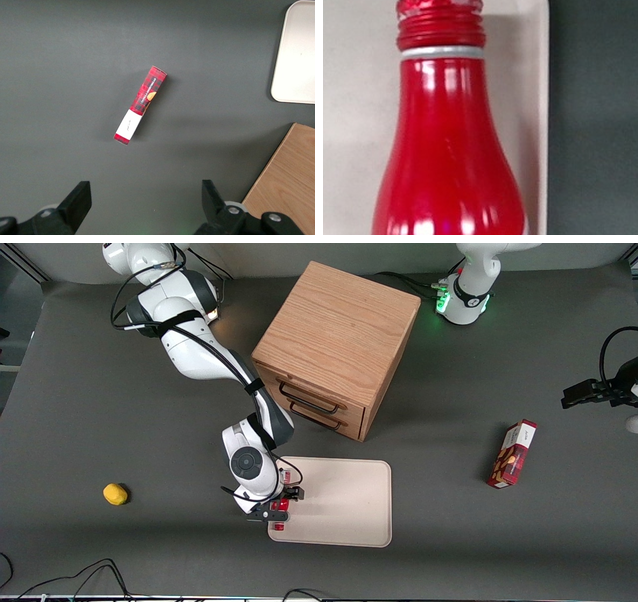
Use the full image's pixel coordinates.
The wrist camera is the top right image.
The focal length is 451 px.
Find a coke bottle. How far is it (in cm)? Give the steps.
Pixel: (447, 191)
Edge pixels: (378, 199), (519, 193)
Size in the image = √((519 - 378)² + (199 - 193)²) = 141 px
Real size ≈ 4.4 cm
Depth = focal length × real size / size in the image = 451 × 4.4 / 141 = 14.1 cm
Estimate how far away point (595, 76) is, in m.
0.17
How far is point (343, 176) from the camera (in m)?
0.17
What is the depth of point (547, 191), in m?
0.17
